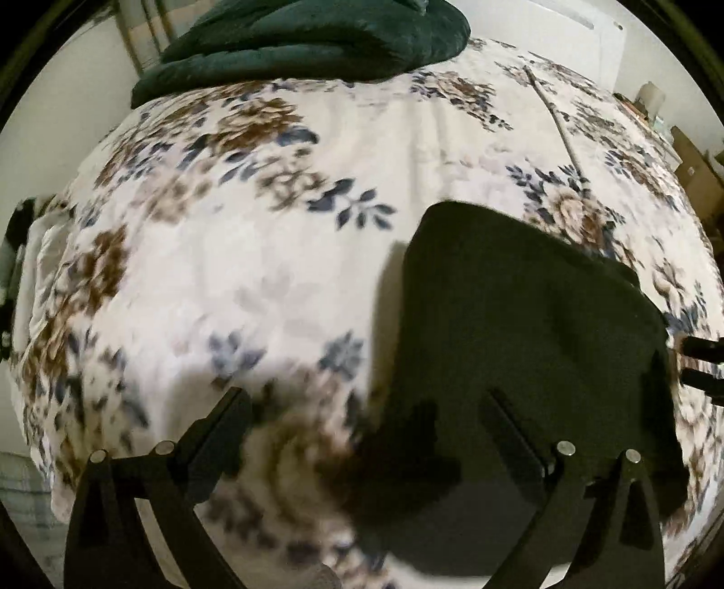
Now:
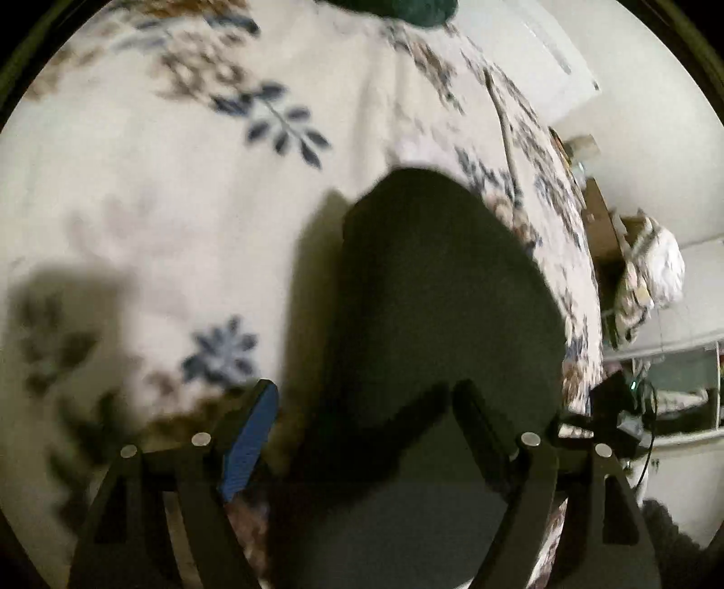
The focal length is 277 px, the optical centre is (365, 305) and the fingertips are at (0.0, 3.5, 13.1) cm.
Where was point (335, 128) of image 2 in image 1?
[396, 195]
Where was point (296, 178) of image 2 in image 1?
[375, 241]
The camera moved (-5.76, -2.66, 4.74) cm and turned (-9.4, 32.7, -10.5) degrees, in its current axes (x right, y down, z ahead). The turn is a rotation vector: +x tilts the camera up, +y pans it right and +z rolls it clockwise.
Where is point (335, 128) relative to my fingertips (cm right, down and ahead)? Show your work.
In image 1: (396, 195)
Lens distortion: too large to triangulate
Estimated depth ≈ 14.9 cm
Right of the camera ≈ -1.9 cm
Down from the camera ≈ -11.2 cm
From the fingertips = (right, down, depth) - fingertips = (-1.9, -11.2, 14.9) - (0.0, 3.5, 13.1) = (-1.9, -14.7, 1.8) cm
Would closing now pinch that exact spot? no
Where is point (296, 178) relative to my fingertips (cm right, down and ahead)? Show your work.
In image 1: (375, 241)
Lens distortion: too large to triangulate
Estimated depth ≈ 12.8 cm
Right of the camera ≈ -3.5 cm
Down from the camera ≈ -6.5 cm
From the fingertips = (right, down, depth) - fingertips = (-3.5, -6.5, 12.8) - (0.0, 3.5, 13.1) = (-3.5, -10.0, -0.3) cm
Would closing now pinch that exact spot? no
